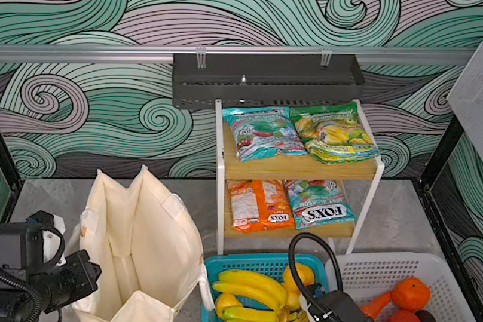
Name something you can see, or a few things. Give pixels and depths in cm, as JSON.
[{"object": "green-yellow candy bag", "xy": [332, 135], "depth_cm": 79.3}, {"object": "orange candy bag", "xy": [256, 205], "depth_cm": 93.4}, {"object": "orange tomato", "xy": [410, 294], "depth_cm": 93.3}, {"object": "blue-red candy bag", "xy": [256, 133], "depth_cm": 79.2}, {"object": "green Fox's candy bag", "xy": [314, 201], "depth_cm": 93.0}]
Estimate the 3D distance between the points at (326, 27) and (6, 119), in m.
0.812
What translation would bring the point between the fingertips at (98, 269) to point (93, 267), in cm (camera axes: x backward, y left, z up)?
1.9, 0.3, 0.6
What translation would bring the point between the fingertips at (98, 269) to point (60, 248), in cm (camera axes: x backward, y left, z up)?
13.2, 2.3, 4.7
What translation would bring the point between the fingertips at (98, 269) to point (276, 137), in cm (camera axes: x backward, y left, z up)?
-4.1, -31.3, 23.6
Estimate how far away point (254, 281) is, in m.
0.946
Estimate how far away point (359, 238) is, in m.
0.905
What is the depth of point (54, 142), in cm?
117.4
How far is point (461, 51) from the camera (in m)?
0.966
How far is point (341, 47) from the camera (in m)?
0.968
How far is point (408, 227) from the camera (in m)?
1.138
